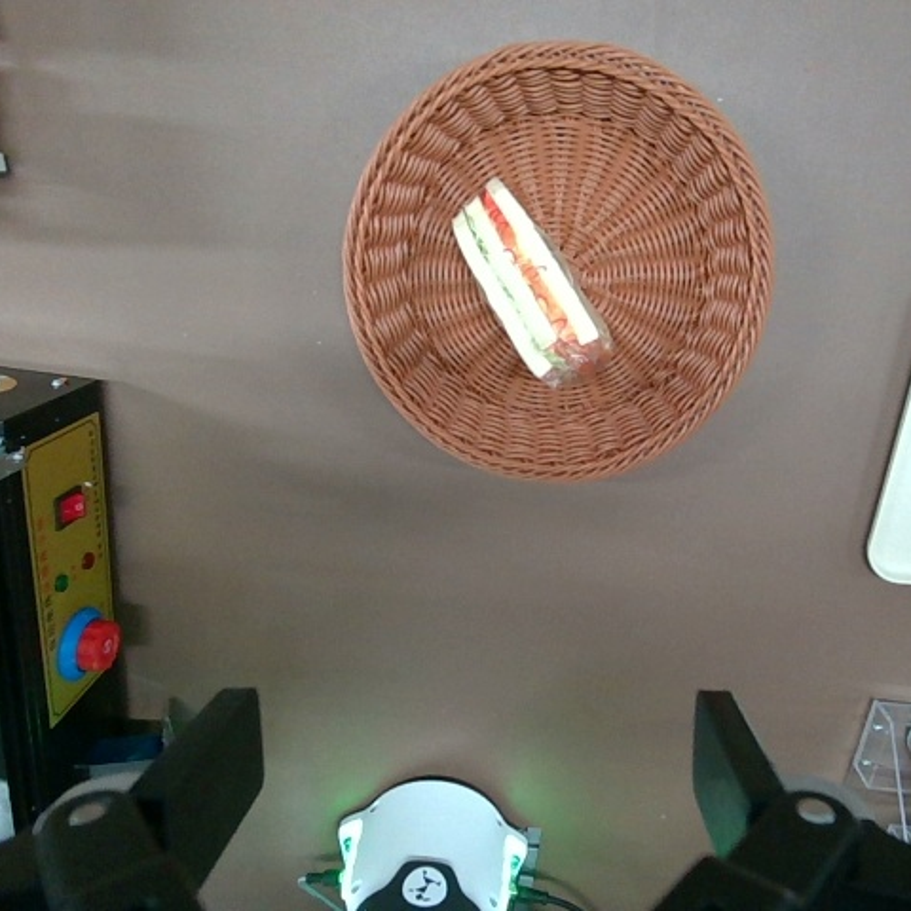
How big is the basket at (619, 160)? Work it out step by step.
Real size: about 29.0 cm
Opposite edges: (557, 42), (557, 479)
Size in pixels = 479 - 42 = 437 px
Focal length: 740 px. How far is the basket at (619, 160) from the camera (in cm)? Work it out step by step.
Distance = focal length * real size / size in pixels = 740 * 29.0 / 437 = 49.1 cm
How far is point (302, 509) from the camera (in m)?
0.622
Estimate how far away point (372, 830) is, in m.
0.683
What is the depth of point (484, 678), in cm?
67.9
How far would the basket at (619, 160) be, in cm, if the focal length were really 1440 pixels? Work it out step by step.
Distance = focal length * real size / size in pixels = 1440 * 29.0 / 437 = 95.6 cm
